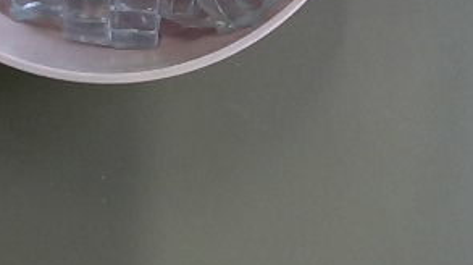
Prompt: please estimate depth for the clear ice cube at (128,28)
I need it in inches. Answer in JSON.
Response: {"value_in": 12.3}

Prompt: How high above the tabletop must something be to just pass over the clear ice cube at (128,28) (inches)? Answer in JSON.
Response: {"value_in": 2.0}

